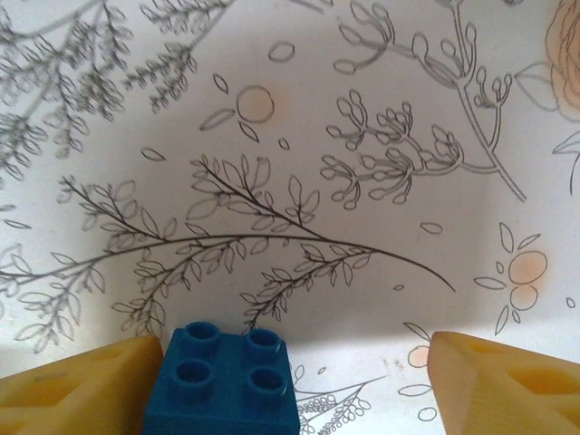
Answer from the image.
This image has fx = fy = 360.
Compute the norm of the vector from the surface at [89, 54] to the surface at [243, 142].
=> ~40mm
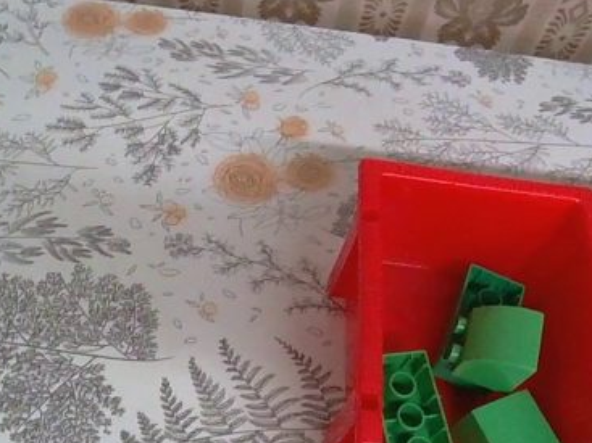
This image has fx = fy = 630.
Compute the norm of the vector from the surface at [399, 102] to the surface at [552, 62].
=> ~140mm
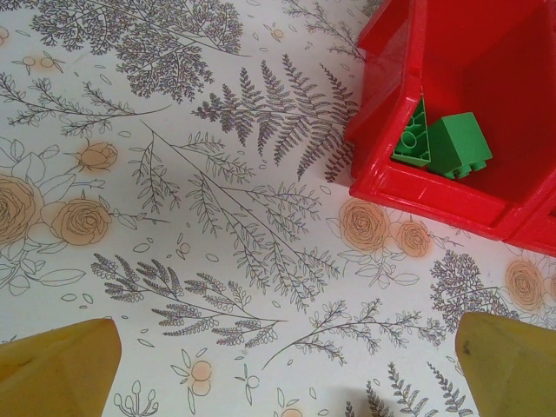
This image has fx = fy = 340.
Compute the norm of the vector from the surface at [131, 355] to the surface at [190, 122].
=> ~141mm
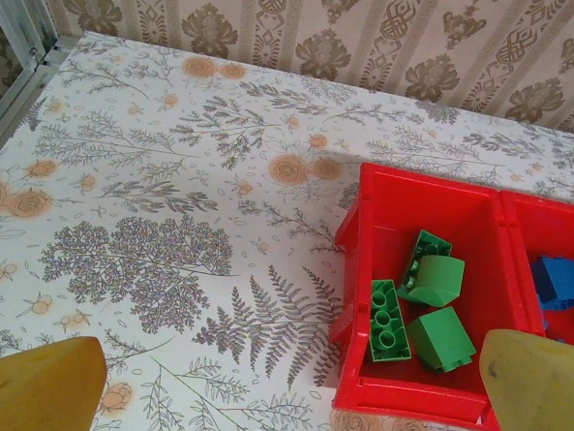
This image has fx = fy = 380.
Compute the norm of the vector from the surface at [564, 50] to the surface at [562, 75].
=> ~35mm
